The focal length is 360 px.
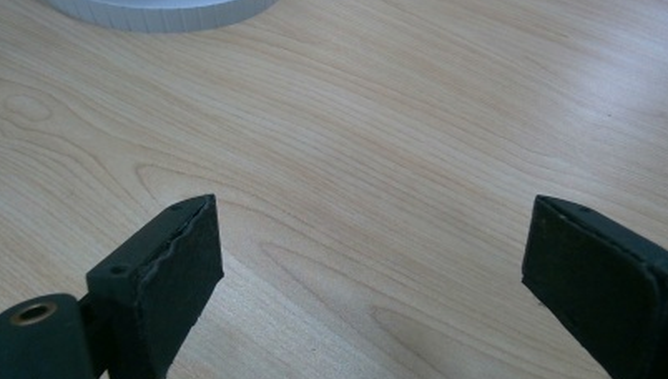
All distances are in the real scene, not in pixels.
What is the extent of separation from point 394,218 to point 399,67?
11.5cm

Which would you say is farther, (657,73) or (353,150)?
(657,73)

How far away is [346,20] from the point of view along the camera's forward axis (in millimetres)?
254

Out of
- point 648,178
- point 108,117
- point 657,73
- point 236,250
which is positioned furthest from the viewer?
point 657,73

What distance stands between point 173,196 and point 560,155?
200 mm

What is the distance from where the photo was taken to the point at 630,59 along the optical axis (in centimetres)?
27.4

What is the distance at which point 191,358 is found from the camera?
0.383 ft

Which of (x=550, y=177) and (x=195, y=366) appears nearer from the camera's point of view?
(x=195, y=366)

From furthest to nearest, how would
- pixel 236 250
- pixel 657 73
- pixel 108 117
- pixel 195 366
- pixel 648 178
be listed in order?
pixel 657 73
pixel 648 178
pixel 108 117
pixel 236 250
pixel 195 366

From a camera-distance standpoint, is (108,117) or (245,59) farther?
(245,59)

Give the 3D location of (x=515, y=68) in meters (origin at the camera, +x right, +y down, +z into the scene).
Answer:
(0.125, -0.083, 0.244)

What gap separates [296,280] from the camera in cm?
13.7

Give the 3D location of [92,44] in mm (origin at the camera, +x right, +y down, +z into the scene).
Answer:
(-136, -82, 204)

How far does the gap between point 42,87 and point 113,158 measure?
6.3 centimetres

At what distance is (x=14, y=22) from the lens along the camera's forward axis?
8.14 inches

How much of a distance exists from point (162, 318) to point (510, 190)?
16.4 cm

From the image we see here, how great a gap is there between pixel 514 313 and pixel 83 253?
6.45 inches

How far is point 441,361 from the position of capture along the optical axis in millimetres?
126

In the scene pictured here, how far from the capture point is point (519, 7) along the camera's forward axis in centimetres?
30.2

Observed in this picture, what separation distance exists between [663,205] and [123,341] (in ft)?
0.795

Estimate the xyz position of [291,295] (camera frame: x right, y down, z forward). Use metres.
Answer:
(-0.015, 0.039, 0.133)

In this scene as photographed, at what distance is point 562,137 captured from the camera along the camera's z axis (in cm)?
20.8

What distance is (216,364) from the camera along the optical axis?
0.116 m
